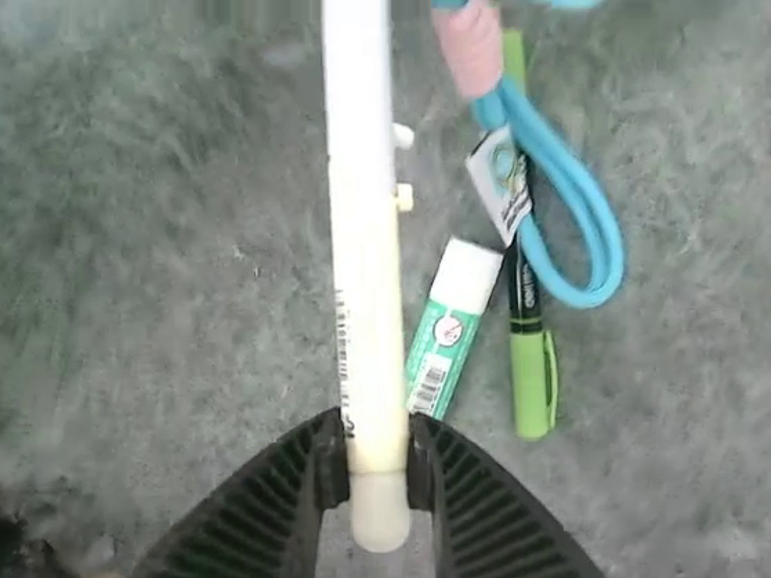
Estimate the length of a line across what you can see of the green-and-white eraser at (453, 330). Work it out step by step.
Actual span ≈ 1.9 cm
Endpoints: (421, 319), (473, 338)
Span in pixels = √((473 - 421)² + (338 - 319)²) = 55 px
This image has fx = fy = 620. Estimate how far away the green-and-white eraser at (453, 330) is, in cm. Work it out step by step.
Distance from the camera = focal length × actual span / span in pixels = 620 × 1.9 / 55 = 21.4 cm
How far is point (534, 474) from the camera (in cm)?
24.4
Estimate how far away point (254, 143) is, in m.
0.21
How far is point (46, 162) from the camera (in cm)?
20.9
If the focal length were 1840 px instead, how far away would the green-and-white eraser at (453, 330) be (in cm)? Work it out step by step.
Distance from the camera = focal length × actual span / span in pixels = 1840 × 1.9 / 55 = 63.6 cm
